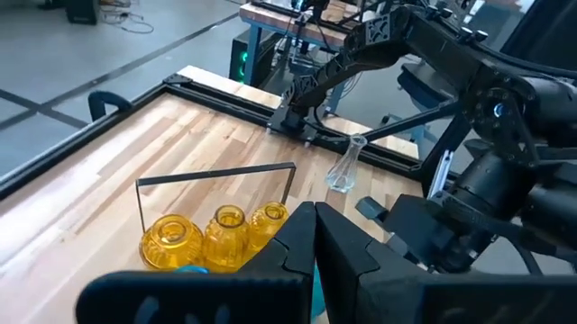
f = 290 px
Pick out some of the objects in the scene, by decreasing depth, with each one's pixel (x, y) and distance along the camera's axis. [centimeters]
1. black computer tower: [239, 51], 223.2 cm
2. clear glass vase: [342, 177], 64.8 cm
3. yellow glass vase: [265, 222], 38.5 cm
4. yellow glass vase: [225, 242], 35.1 cm
5. yellow glass vase: [173, 242], 32.7 cm

